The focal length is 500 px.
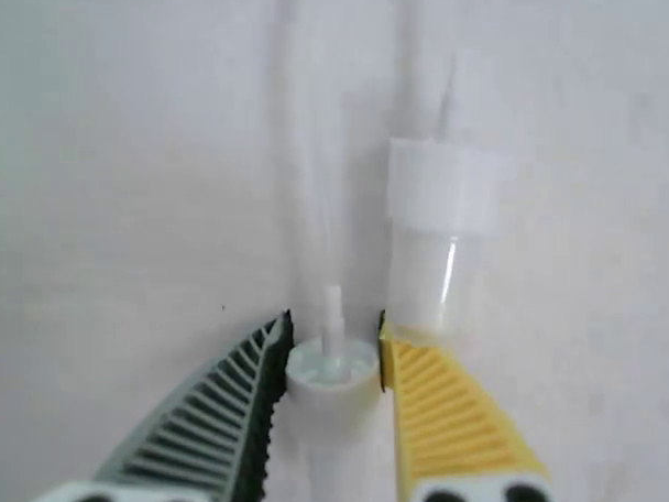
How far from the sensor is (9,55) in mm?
128

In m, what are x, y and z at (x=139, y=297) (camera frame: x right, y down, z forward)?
(-0.056, 0.013, 0.145)

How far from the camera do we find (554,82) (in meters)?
0.126

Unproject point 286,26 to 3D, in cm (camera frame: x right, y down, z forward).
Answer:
(-1.2, -5.5, 12.4)

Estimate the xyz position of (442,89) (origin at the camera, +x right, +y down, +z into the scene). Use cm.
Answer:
(2.8, -4.2, 13.0)

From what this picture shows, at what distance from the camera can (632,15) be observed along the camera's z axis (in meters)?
0.121

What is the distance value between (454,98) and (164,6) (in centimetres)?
7.6

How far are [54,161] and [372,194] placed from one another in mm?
87

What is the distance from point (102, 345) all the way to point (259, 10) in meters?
0.104

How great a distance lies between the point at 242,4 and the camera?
12.2 centimetres

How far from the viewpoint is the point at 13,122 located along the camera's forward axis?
0.134m

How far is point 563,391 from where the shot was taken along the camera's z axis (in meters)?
0.146

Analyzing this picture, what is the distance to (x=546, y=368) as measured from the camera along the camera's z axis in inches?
5.71

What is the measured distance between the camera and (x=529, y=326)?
143mm

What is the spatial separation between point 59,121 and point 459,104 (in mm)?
105

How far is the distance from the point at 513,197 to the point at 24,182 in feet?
0.438

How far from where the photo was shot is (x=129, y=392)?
153mm

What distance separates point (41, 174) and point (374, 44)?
9.6cm
